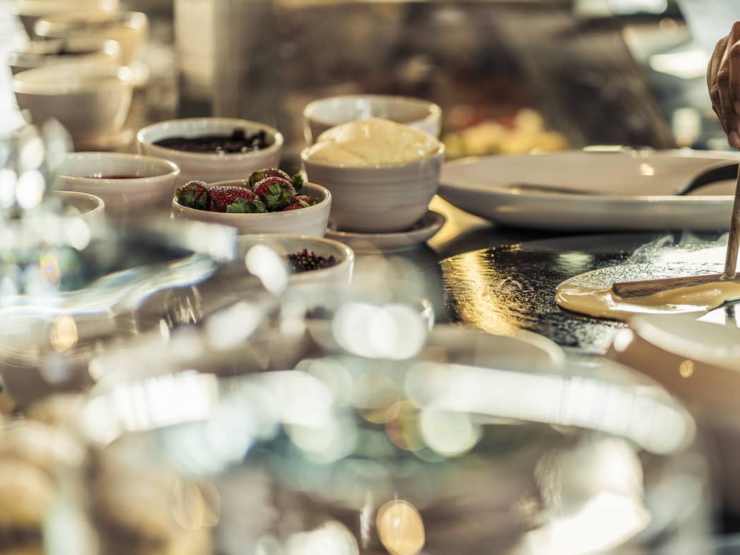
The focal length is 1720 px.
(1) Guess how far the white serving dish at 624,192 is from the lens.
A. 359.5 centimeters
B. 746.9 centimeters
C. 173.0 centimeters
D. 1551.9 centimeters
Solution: C
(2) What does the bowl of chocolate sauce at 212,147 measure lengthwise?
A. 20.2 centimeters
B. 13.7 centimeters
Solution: B
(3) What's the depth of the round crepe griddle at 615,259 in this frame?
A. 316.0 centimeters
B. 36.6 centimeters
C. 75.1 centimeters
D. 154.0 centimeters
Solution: D
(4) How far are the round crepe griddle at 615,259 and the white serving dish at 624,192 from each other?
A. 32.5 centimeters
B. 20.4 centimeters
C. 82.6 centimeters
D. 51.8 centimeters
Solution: B
